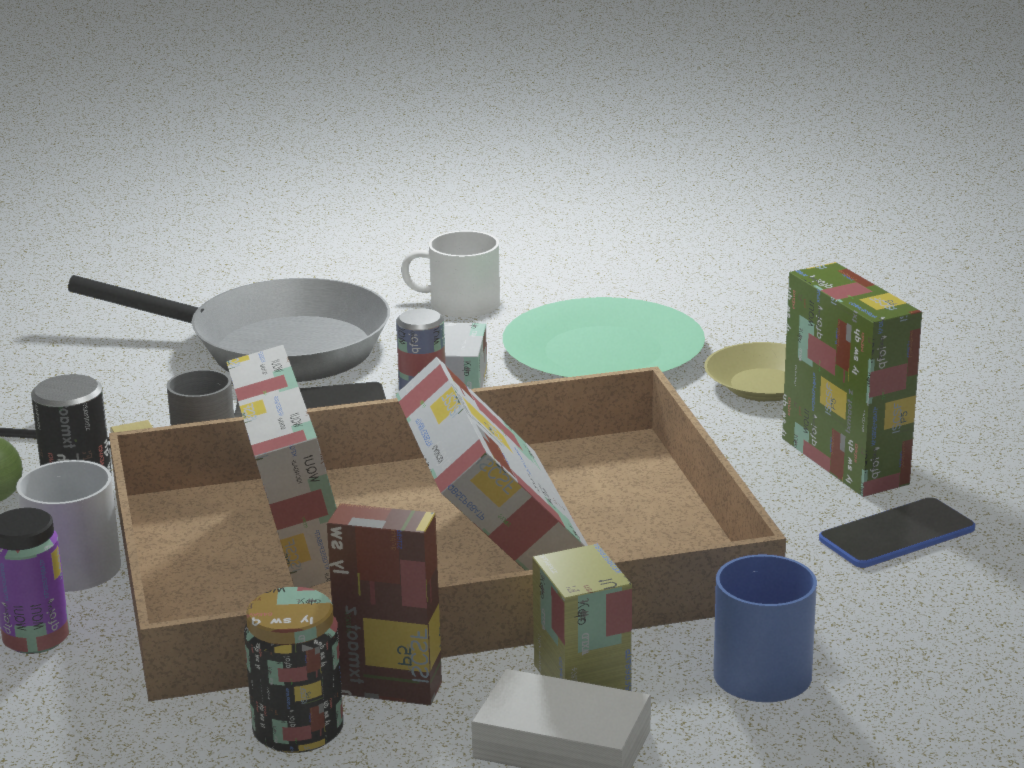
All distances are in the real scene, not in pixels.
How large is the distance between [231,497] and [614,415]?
43.2cm

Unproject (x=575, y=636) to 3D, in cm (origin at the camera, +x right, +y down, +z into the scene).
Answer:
(5.5, 21.9, 180.7)

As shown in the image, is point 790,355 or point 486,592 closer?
point 486,592

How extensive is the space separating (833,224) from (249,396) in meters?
1.119

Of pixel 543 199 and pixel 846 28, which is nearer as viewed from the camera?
pixel 543 199

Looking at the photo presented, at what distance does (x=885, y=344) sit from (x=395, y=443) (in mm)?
535

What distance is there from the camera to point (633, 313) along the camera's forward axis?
2595 millimetres

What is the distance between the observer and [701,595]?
1956 mm

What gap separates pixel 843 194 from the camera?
300.4 centimetres

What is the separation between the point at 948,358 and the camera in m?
2.488

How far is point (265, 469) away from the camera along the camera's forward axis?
1.957 meters

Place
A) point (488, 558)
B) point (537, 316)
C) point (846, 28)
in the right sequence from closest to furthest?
point (488, 558)
point (537, 316)
point (846, 28)

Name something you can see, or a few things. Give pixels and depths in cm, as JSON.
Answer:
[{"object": "jar", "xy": [31, 582], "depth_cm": 189.6}, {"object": "mug", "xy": [77, 518], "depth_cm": 200.4}]

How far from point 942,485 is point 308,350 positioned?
79.0cm

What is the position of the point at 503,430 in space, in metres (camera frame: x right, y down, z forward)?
(-0.009, 0.047, 2.128)

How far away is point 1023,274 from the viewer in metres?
2.721

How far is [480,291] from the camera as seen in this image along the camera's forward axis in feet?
8.585

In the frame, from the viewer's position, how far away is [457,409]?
202.4 centimetres
